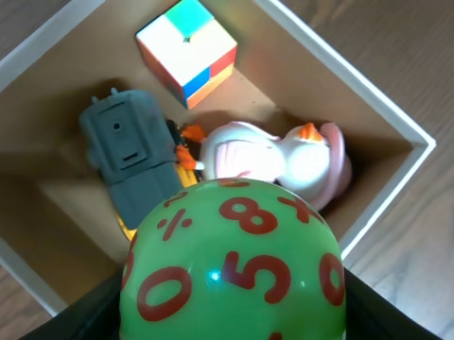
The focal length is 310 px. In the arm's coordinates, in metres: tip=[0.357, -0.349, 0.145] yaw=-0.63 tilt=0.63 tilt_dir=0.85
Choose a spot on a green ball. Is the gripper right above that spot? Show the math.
Green ball: at (231, 264)
Where the gripper would land: (225, 279)
Error right in the image ≈ -0.001 m
Error up in the image ≈ 0.008 m
Image right, in the arm's axes = (cos(yaw), sin(yaw)) = (cos(-0.63), sin(-0.63)) = (0.808, -0.589)
Image up, in the arm's axes = (-sin(yaw), cos(yaw)) = (0.589, 0.808)
Move = error right × image right + error up × image up = -0.001 × (0.808, -0.589) + 0.008 × (0.589, 0.808) = (0.004, 0.007) m
New position = tip + move = (0.357, -0.349) + (0.004, 0.007) = (0.361, -0.342) m
Distance to move = √(0.004² + 0.007²) = 0.008 m
Lined up (within 0.02 m)? 0.008 < 0.02, so yes
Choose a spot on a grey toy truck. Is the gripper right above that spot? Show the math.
Grey toy truck: at (127, 152)
Where the gripper would land: (225, 279)
Error right in the image ≈ -0.052 m
Error up in the image ≈ 0.056 m
Image right, in the arm's axes = (cos(yaw), sin(yaw)) = (cos(-0.63), sin(-0.63)) = (0.808, -0.589)
Image up, in the arm's axes = (-sin(yaw), cos(yaw)) = (0.589, 0.808)
Move = error right × image right + error up × image up = -0.052 × (0.808, -0.589) + 0.056 × (0.589, 0.808) = (-0.009, 0.076) m
New position = tip + move = (0.357, -0.349) + (-0.009, 0.076) = (0.348, -0.273) m
Distance to move = √((-0.009)² + 0.076²) = 0.077 m
Lined up (within 0.02 m)? 0.077 ≥ 0.02, so no
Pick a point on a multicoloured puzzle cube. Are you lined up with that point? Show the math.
Multicoloured puzzle cube: at (186, 49)
Where the gripper would land: (225, 279)
Error right in the image ≈ -0.022 m
Error up in the image ≈ 0.131 m
Image right, in the arm's axes = (cos(yaw), sin(yaw)) = (cos(-0.63), sin(-0.63)) = (0.808, -0.589)
Image up, in the arm's axes = (-sin(yaw), cos(yaw)) = (0.589, 0.808)
Move = error right × image right + error up × image up = -0.022 × (0.808, -0.589) + 0.131 × (0.589, 0.808) = (0.059, 0.119) m
New position = tip + move = (0.357, -0.349) + (0.059, 0.119) = (0.416, -0.230) m
Distance to move = √(0.059² + 0.119²) = 0.133 m
Lined up (within 0.02 m)? 0.133 ≥ 0.02, so no
